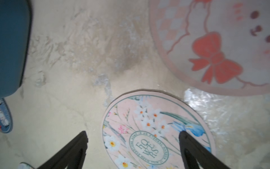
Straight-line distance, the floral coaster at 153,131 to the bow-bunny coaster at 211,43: 13.1 centimeters.
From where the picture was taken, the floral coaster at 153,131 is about 14.9 centimeters away.
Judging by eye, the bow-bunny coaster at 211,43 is 10.1 centimeters from the camera.
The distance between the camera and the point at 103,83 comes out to 15.5 centimeters.
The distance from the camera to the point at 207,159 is 6.2 centimeters.
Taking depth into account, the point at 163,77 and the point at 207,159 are 8.3 centimeters apart.
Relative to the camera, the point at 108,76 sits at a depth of 14.9 centimeters.
